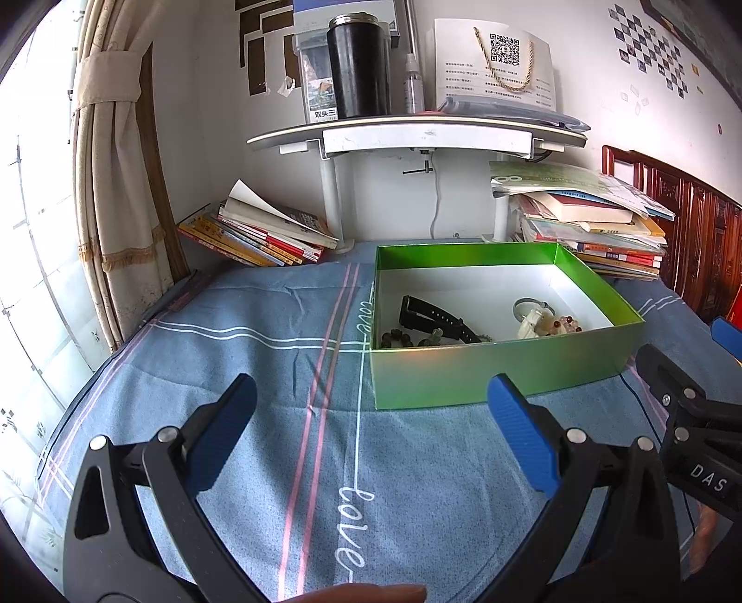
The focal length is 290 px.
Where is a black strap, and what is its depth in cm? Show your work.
Position in the image: (431, 315)
Opposite edges: (400, 310), (467, 327)
Apparent size = √((467 - 400)² + (327 - 310)²) = 69 px
Actual size ≈ 7.8 cm
Distance from the camera = focal length × actual size / apparent size = 290 × 7.8 / 69 = 32.8 cm
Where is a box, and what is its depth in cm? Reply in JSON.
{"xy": [475, 281], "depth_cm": 38.5}
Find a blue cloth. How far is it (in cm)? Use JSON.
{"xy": [338, 490], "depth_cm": 17.3}
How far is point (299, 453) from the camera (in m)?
0.202
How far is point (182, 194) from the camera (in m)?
0.477
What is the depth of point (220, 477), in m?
0.176
